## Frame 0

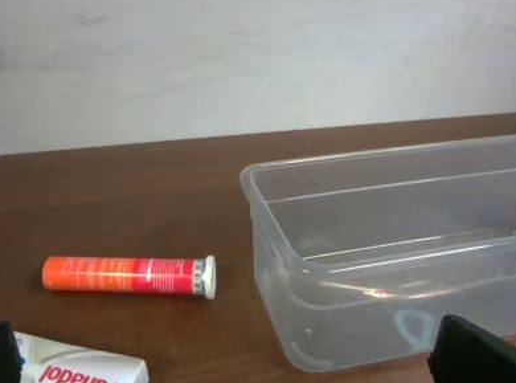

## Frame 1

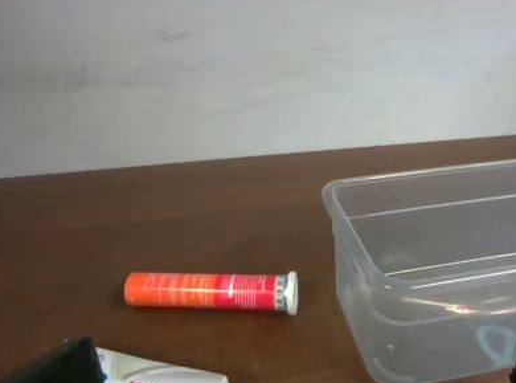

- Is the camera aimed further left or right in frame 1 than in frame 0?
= left
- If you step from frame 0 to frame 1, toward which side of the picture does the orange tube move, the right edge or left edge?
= right edge
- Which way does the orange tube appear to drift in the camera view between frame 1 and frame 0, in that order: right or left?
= left
